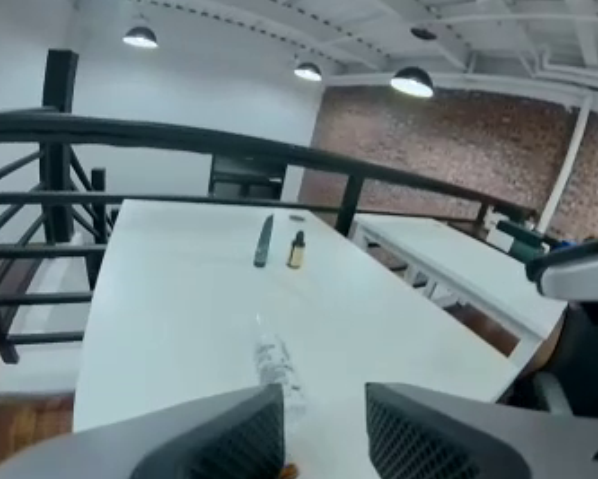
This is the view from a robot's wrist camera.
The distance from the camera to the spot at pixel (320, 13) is 356.8 centimetres.
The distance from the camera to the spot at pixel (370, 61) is 456.8 centimetres.
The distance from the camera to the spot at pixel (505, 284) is 73.2 centimetres.
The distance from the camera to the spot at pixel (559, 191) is 234.4 centimetres.
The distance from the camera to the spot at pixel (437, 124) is 390.8 centimetres.
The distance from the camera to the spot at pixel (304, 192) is 720.4 centimetres.
